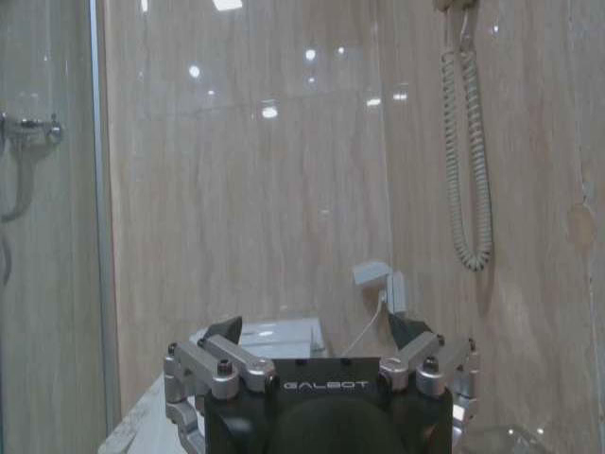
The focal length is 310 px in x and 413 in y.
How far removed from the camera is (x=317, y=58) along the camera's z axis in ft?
3.64

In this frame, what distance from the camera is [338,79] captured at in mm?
1099

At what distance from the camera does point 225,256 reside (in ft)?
3.54

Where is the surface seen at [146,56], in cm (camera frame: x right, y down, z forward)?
(-60.5, -50.4, 115.5)

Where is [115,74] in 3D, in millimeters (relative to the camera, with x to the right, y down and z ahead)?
(-728, -456, 1160)

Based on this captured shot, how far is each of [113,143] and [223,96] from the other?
440mm

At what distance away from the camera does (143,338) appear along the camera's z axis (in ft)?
3.56

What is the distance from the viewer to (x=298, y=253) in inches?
42.05

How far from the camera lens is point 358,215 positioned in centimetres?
106.7

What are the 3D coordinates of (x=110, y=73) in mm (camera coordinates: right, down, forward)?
(-751, -459, 1162)

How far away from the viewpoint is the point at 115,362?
1.09 metres

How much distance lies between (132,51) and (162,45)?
11.7cm

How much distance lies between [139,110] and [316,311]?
2.842 feet

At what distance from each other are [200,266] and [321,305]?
1.442 ft

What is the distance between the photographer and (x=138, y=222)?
1.11 m

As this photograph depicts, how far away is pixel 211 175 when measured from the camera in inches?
43.55

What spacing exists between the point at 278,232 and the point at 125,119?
67.2 centimetres

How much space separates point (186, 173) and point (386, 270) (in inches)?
29.36
